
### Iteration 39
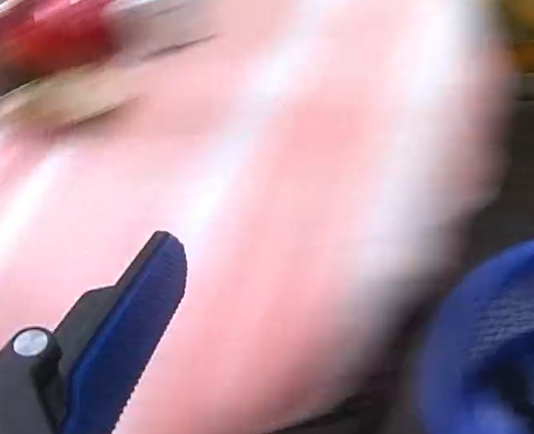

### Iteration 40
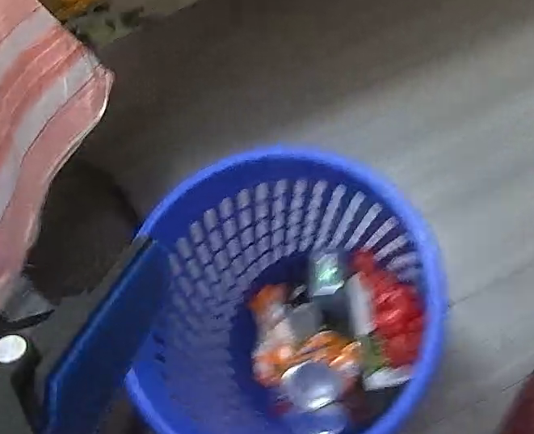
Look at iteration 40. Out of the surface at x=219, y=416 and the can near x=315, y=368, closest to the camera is the surface at x=219, y=416.
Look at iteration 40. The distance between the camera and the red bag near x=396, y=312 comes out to 46.2 centimetres.
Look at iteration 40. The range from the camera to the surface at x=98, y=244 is 74.4 centimetres.
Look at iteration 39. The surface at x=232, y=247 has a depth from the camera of 19.9 centimetres.
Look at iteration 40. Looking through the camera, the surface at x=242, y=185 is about 42.8 centimetres away.
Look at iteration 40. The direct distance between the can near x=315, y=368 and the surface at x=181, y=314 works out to 13.9 centimetres.
